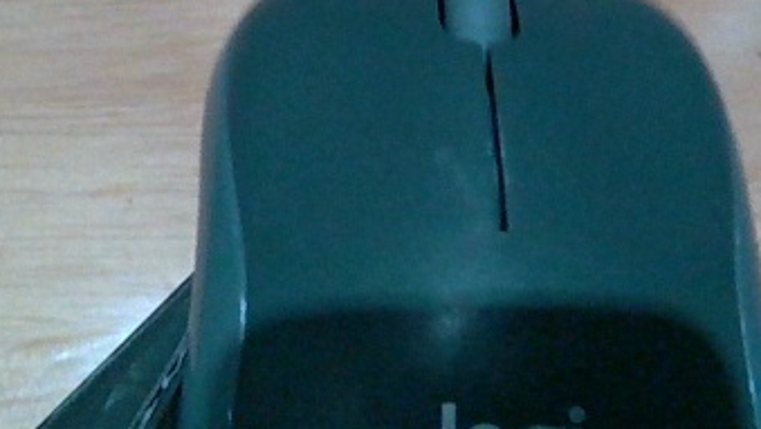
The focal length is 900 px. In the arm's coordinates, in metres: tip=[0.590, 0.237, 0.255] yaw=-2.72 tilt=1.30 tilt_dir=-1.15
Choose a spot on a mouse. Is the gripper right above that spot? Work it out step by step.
Mouse: pixel (486, 288)
Where the gripper would land: (454, 294)
Offset right in the picture ≈ -0.001 m
Offset up in the picture ≈ -0.014 m
Picture right, in the arm's axes = (cos(yaw), sin(yaw)) = (cos(-2.72), sin(-2.72)) = (-0.912, -0.409)
Picture up, in the arm's axes = (-sin(yaw), cos(yaw)) = (0.409, -0.912)
Move = offset right × picture right + offset up × picture up = -0.001 × (-0.912, -0.409) + (-0.014) × (0.409, -0.912) = (-0.005, 0.013) m
Goal = tip + move = (0.590, 0.237) + (-0.005, 0.013) = (0.585, 0.250) m
Length of the move = √((-0.005)² + 0.013²) = 0.014 m
Lined up (within 0.02 m)? 0.014 < 0.02, so yes
